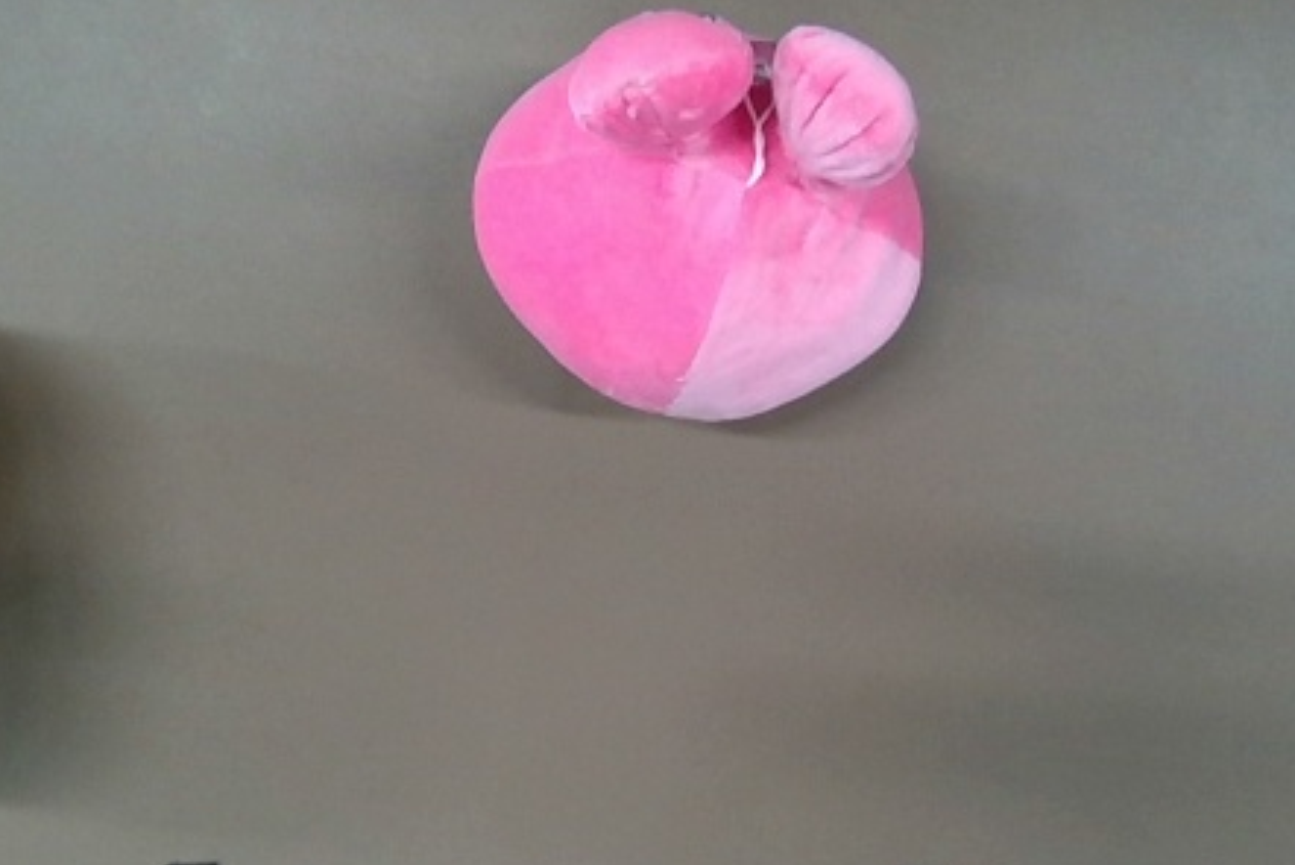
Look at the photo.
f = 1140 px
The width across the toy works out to 18 cm.
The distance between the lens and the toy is 40 cm.
